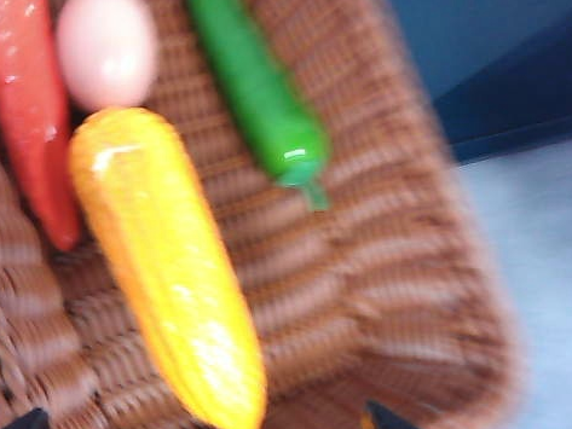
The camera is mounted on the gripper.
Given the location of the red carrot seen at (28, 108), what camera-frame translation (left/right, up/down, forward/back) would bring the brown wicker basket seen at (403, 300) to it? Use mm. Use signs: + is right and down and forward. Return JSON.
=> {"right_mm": -162, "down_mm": -79, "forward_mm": -26}
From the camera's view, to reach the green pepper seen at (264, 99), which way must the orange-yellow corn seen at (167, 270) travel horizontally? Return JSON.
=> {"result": "right"}
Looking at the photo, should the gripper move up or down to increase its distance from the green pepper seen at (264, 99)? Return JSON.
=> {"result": "down"}
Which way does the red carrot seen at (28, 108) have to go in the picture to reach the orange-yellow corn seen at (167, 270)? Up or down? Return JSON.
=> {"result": "down"}
